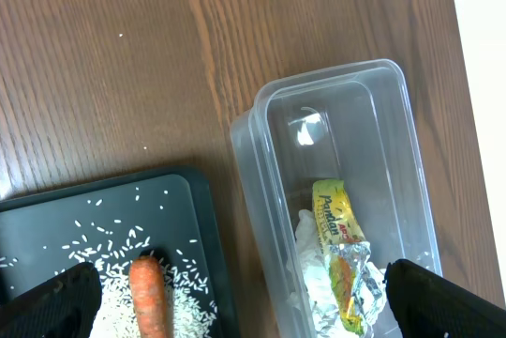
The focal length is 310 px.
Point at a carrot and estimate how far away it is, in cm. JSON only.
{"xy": [146, 280], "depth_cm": 24.9}
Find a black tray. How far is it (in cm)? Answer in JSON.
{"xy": [8, 228], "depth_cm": 24.0}
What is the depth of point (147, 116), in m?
0.28
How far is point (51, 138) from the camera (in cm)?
25.1
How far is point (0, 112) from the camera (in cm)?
23.9
